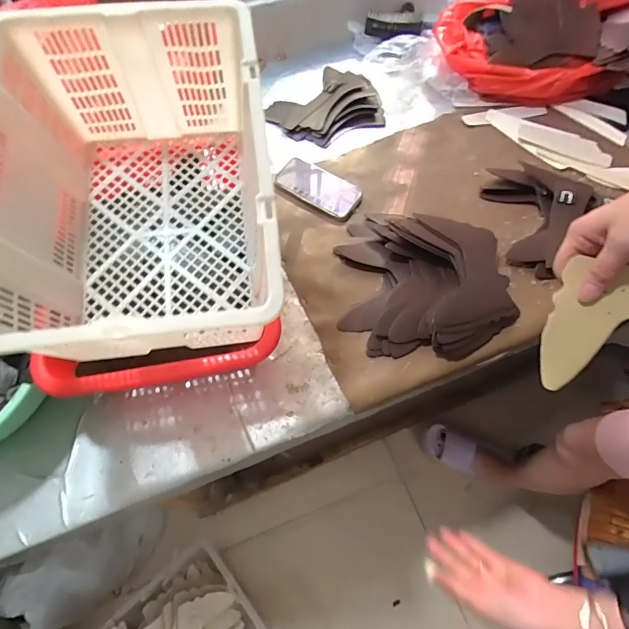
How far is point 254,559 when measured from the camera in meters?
1.12

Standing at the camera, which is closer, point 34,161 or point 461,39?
point 34,161

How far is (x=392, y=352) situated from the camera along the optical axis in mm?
602

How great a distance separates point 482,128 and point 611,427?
587mm

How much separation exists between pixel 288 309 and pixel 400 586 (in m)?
0.93

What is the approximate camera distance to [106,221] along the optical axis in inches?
21.90

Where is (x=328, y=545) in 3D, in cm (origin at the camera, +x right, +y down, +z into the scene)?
(3.8, 65.8, 116.6)

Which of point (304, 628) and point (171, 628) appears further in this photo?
point (304, 628)

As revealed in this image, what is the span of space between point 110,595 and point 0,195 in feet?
3.66

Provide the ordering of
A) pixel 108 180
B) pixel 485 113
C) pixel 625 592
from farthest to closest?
pixel 485 113 > pixel 108 180 > pixel 625 592

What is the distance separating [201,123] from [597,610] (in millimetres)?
743

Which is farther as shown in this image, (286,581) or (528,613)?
(286,581)

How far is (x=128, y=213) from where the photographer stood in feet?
1.85

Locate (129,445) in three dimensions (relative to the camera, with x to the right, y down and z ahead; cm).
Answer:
(-26.0, 18.3, 56.2)

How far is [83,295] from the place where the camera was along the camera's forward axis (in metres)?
0.53

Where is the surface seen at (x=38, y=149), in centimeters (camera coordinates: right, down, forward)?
(-33.6, -20.1, 47.7)

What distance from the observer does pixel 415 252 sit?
64.6 cm

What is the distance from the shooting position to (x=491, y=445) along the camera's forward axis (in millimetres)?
1190

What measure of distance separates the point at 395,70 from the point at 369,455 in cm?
102.4

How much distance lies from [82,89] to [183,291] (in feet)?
0.98

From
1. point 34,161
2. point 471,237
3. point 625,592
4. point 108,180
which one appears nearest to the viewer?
point 625,592

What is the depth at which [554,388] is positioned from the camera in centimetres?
40.6

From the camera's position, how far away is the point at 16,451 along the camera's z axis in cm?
54.7
